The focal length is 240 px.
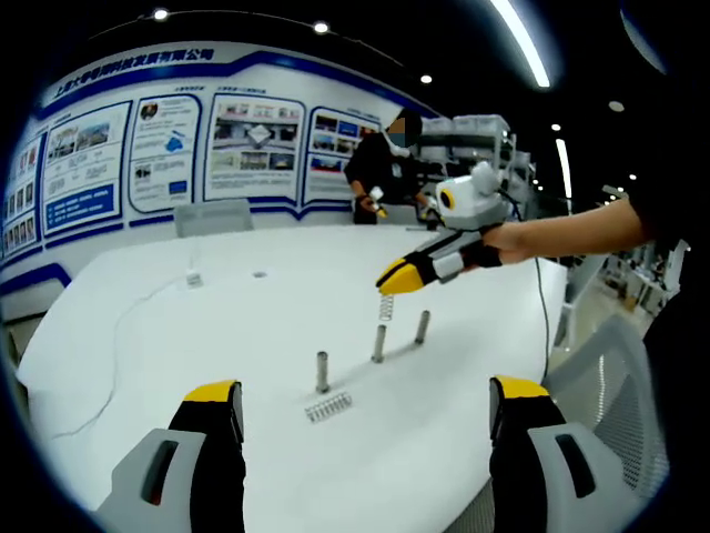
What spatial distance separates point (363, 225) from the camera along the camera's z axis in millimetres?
1427

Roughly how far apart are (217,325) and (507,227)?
0.455 m

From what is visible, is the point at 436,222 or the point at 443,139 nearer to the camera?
the point at 436,222

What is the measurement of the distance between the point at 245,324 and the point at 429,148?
11.615 feet

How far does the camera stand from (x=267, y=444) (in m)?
0.170

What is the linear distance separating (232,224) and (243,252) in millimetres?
461

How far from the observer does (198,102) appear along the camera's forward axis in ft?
4.145

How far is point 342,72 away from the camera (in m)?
1.966

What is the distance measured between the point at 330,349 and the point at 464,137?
2737 mm

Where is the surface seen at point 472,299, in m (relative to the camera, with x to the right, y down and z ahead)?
(0.280, 0.070, 0.552)

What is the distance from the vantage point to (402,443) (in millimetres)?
192

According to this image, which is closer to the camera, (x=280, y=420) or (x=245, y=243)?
(x=280, y=420)

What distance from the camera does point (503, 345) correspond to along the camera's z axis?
1.189ft

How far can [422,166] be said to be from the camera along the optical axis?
2372mm

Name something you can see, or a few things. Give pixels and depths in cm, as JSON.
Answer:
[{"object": "loose spring", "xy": [327, 409], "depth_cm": 22.6}]

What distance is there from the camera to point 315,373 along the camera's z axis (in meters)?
0.280

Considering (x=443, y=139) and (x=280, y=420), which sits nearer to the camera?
(x=280, y=420)

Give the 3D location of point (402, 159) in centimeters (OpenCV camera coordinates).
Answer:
(29.4, -82.7, 157.5)
